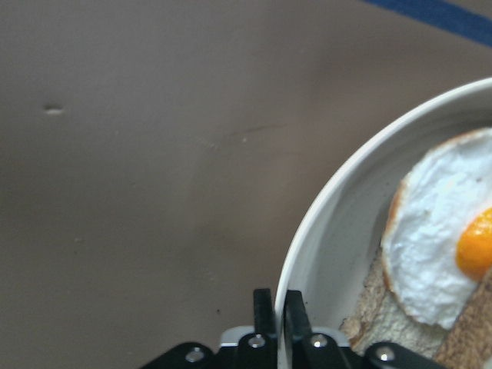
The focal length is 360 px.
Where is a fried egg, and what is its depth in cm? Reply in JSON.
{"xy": [436, 242], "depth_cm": 15.4}
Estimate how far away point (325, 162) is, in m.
0.164
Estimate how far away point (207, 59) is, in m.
0.144
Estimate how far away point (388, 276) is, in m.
0.161
